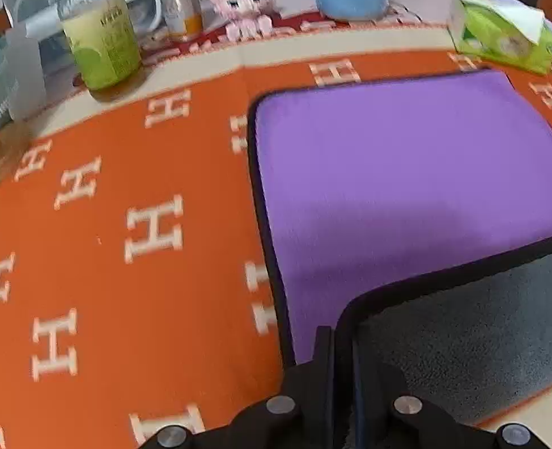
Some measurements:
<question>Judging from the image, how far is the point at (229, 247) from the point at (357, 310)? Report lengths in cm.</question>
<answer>12.6 cm</answer>
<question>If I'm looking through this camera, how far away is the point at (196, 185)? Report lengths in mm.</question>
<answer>265 mm</answer>
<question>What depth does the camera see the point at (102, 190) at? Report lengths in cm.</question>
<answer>27.8 cm</answer>
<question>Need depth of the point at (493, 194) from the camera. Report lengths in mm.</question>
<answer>225 mm</answer>
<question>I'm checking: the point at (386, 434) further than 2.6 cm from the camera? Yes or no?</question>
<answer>Yes</answer>
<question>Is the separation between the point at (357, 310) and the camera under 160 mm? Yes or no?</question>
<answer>Yes</answer>
